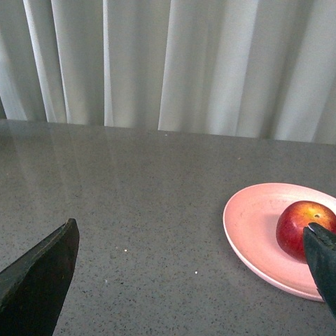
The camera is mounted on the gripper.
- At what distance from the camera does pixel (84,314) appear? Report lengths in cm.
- 31.8 centimeters
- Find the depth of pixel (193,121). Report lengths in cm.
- 75.1 centimeters
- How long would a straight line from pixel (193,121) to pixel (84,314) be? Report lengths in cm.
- 54.8 centimeters
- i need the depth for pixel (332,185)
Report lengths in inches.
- 21.7 inches
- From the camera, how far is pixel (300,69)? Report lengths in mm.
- 640 millimeters
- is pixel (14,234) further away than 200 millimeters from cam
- Yes
